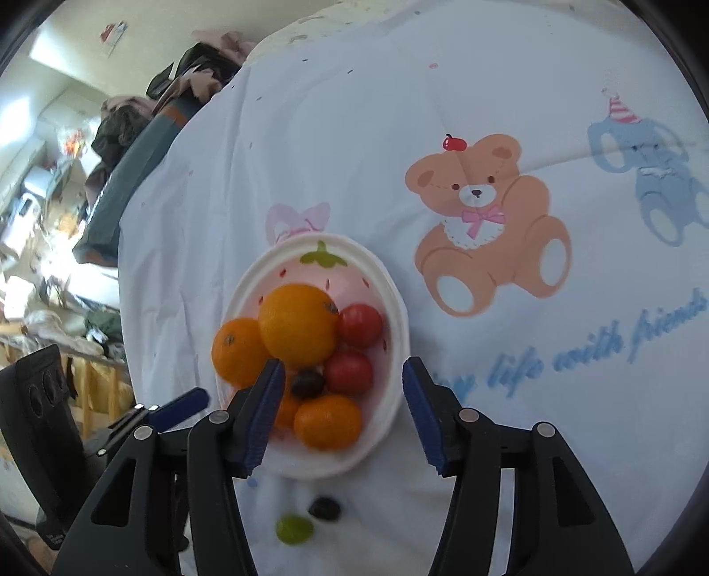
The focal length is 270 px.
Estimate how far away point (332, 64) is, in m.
0.322
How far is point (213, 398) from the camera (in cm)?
25.9
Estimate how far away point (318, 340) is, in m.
0.179
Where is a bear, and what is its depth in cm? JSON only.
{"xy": [496, 235], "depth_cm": 15.0}
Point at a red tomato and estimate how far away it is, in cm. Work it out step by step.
Position in the image: (360, 324)
Endpoints: (338, 318), (381, 332)
Size in pixels = sqrt((381 - 338)^2 + (332 - 318)^2) = 45 px
True size: about 3.0 cm
Distance from the camera = focal length * true size / size in pixels = 270 * 3.0 / 45 = 18.0 cm
